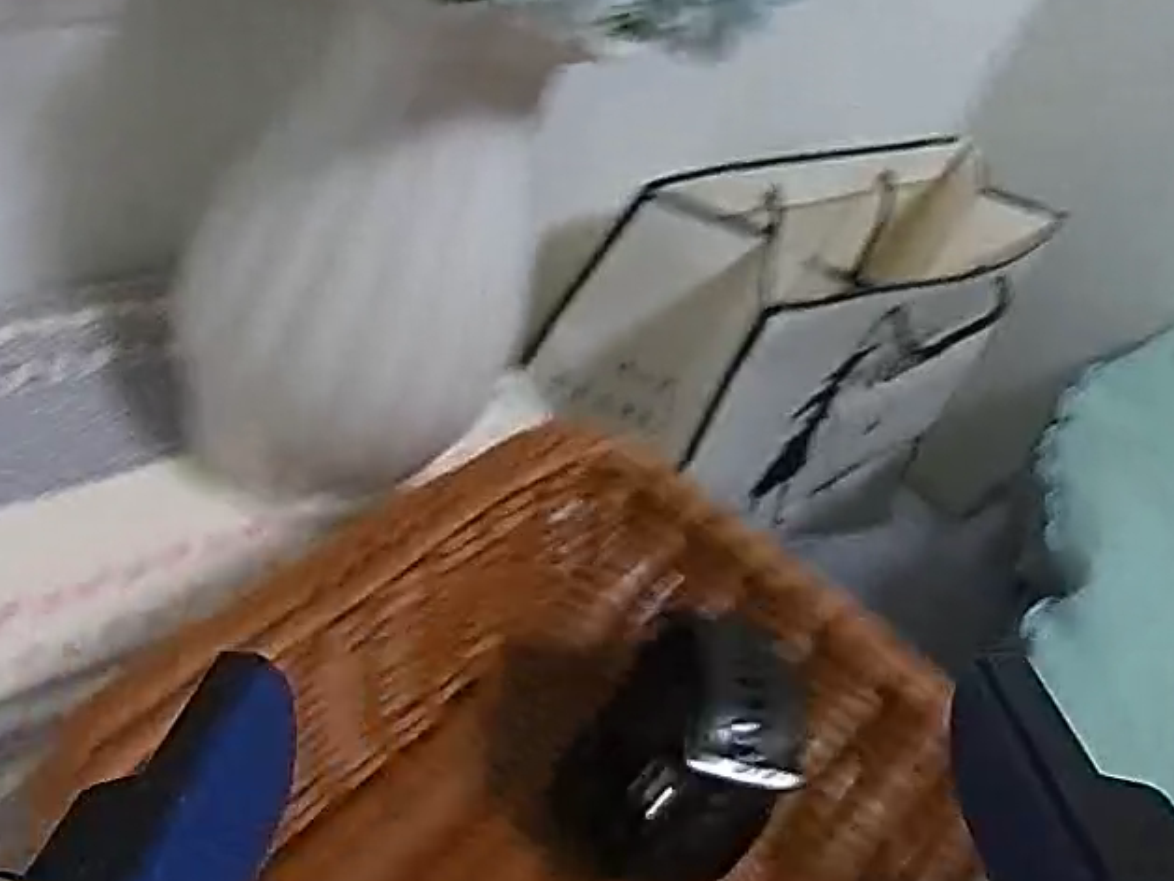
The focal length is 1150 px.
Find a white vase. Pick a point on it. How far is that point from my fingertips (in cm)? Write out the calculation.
Where the fingertips would meet: pixel (631, 662), depth ~ 13.1 cm
White vase: pixel (361, 262), depth ~ 26.0 cm
Forward = object depth - fingertip depth = 26.0 - 13.1 = 12.9 cm
Right of the fingertips ~ -6.3 cm
Down from the fingertips ~ -5.8 cm
Total distance = sqrt(forward**2 + right**2 + down**2) = sqrt(12.9**2 + (-6.3)**2 + (-5.8)**2) = 15.5 cm
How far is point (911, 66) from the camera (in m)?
0.650
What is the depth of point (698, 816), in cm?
23.4
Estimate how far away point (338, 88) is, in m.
0.251
